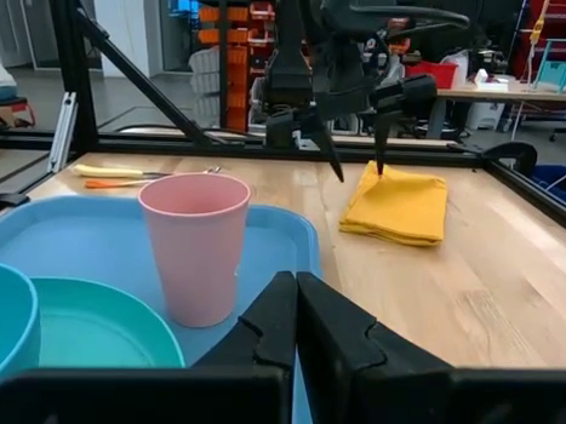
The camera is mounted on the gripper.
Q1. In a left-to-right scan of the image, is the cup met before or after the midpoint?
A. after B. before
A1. B

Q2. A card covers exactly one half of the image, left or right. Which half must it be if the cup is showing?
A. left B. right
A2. B

